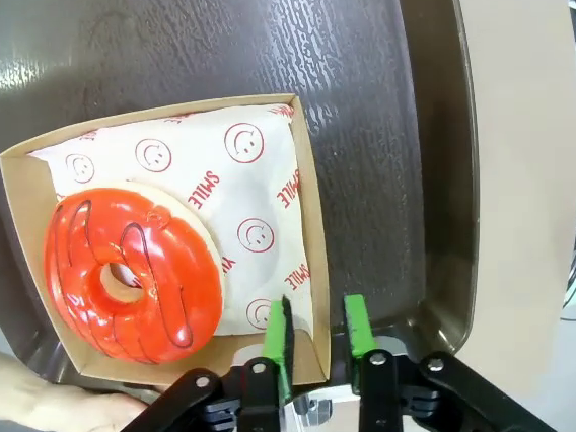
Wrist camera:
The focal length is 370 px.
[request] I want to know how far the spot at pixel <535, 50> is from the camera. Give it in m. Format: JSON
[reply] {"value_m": 0.328}
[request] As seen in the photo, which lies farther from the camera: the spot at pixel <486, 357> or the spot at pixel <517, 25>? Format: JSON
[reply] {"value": "spot at pixel <486, 357>"}
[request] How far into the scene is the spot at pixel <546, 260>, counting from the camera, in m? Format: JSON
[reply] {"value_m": 0.413}
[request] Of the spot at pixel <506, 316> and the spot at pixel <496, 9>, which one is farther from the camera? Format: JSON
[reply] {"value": "spot at pixel <506, 316>"}
